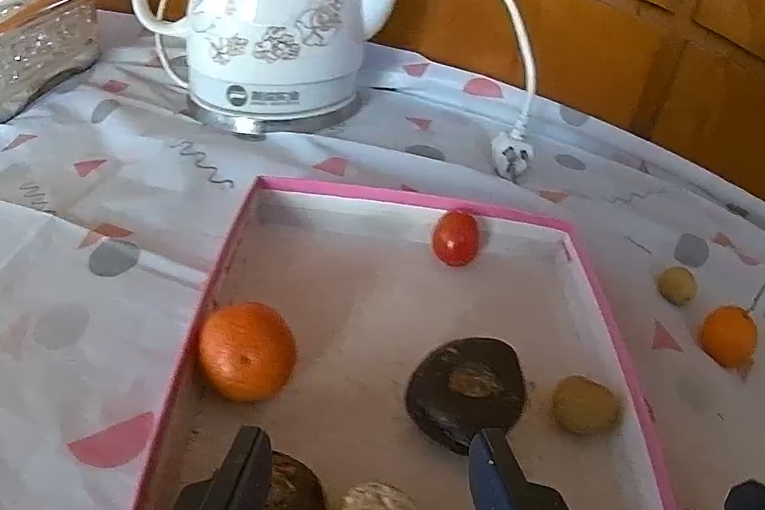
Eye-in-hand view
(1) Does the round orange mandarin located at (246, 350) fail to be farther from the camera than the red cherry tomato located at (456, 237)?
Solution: Yes
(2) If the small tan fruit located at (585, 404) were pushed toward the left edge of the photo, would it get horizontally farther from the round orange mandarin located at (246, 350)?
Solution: No
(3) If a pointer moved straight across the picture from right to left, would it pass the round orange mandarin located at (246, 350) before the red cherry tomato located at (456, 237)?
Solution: No
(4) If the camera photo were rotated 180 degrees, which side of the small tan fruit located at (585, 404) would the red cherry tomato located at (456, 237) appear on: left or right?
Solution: Right
